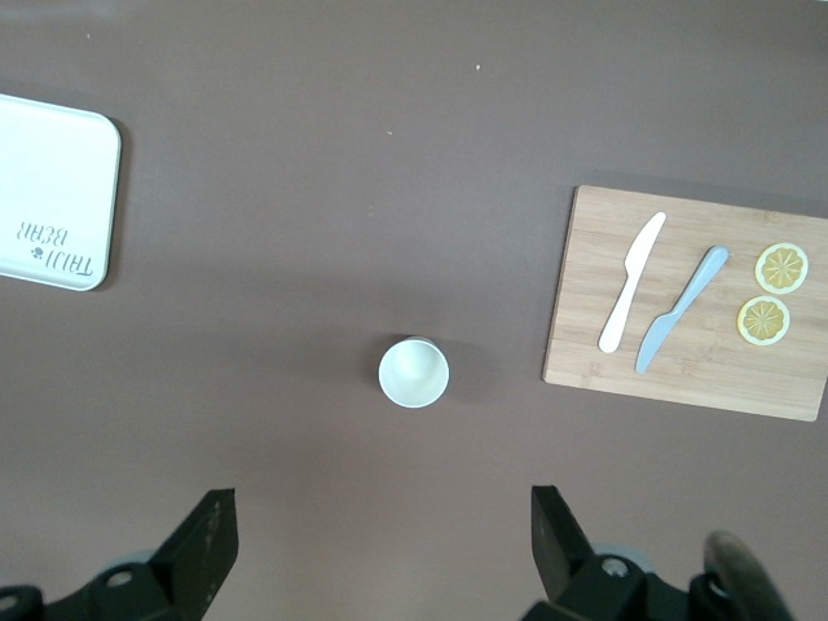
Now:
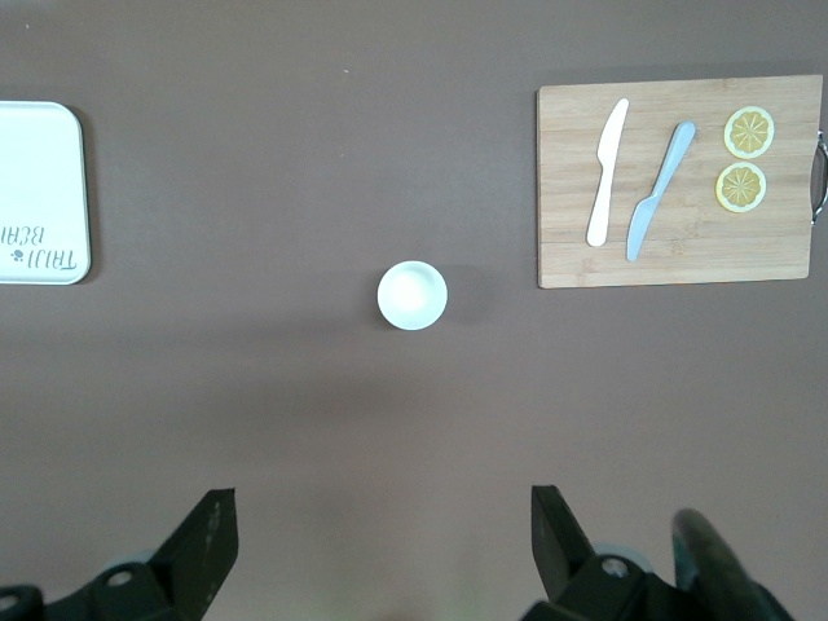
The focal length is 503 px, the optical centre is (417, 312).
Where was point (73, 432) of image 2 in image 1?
[59, 432]
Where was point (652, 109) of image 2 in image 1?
[688, 227]
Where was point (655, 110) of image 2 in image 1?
[691, 229]
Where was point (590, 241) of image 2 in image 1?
[602, 345]
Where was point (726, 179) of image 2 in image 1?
[750, 310]
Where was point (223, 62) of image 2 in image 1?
[270, 103]
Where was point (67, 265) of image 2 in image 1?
[83, 271]
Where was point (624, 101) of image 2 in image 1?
[661, 215]
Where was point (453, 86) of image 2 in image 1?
[493, 167]
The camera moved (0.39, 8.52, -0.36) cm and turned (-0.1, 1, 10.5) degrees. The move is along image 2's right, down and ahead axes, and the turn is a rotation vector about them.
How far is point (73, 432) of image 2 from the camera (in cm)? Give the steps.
Match in image 1: (59, 432)
Lens distortion: small
Corrected for the turn = (59, 432) rotated by (0.1, -1, -10.5) degrees = (74, 497)
Disparity in y = 497 - 432 = 65 px
Pixels from centre = 497 - 312 = 185 px
Depth = (focal length * move down - pixels from centre * move ahead) / disparity = (503 * 8.52 - 185 * (-0.36)) / 65 = (4285.56 - (-66.6)) / 65 = 4352.16 / 65 = 67.0 cm
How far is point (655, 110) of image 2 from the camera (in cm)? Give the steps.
Match in image 1: (691, 229)
Lens distortion: small
Corrected for the turn = (691, 229) rotated by (0.1, -1, -10.5) degrees = (660, 182)
Disparity in y = 182 - 110 = 72 px
Pixels from centre = 182 - 312 = -130 px
Depth = (focal length * move down - pixels from centre * move ahead) / disparity = (503 * 8.52 - (-130) * (-0.36)) / 72 = (4285.56 - 46.8) / 72 = 4238.76 / 72 = 58.9 cm
